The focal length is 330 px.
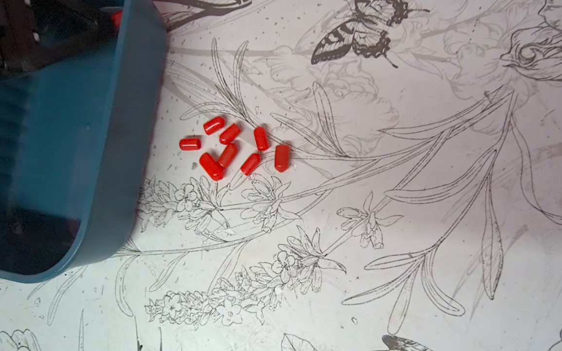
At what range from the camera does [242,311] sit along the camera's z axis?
0.254 metres

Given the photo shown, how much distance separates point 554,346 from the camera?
200 mm

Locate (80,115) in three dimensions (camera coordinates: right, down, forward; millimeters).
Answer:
(-191, -52, 323)

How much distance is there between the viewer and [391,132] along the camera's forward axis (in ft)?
0.817

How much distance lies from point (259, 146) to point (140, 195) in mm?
116

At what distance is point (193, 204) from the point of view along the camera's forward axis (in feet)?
0.918

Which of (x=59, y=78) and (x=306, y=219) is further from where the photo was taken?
(x=59, y=78)

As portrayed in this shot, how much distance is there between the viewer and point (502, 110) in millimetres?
232

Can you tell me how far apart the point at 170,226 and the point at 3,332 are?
198 mm

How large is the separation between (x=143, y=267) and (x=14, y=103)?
0.664 ft

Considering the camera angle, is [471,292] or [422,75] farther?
[422,75]

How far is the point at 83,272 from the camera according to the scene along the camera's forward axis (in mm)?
296

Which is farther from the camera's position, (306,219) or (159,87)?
(159,87)

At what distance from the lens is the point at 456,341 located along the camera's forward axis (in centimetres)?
21.4

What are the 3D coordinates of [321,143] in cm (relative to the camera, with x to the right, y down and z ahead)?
(3.2, -2.2, 26.1)

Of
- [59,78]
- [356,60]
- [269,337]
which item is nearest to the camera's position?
[269,337]

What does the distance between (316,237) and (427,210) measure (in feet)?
0.270

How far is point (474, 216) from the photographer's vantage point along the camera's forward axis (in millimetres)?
225

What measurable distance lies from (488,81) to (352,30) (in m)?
0.106

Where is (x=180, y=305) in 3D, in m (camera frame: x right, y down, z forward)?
(-0.084, 0.101, 0.268)

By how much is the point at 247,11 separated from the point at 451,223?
231mm

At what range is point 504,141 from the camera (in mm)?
228

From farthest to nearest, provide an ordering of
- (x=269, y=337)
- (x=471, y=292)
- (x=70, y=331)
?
(x=70, y=331) → (x=269, y=337) → (x=471, y=292)
